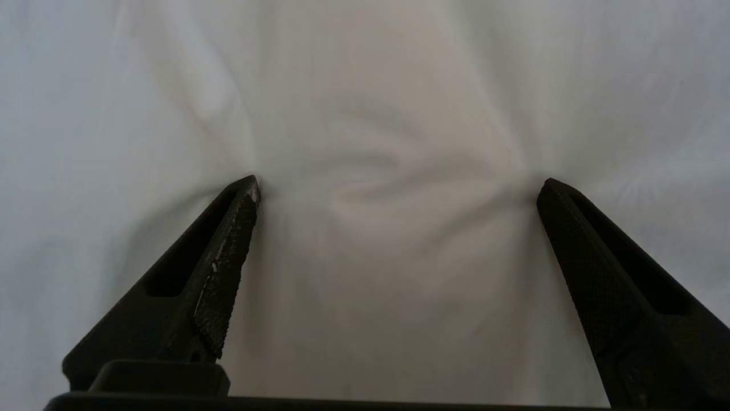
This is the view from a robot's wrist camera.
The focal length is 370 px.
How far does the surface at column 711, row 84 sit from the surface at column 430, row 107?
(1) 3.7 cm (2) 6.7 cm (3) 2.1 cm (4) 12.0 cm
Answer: 4
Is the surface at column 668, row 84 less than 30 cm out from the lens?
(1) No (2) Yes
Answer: 2
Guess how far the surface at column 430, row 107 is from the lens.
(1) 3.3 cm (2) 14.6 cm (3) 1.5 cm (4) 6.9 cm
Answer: 2
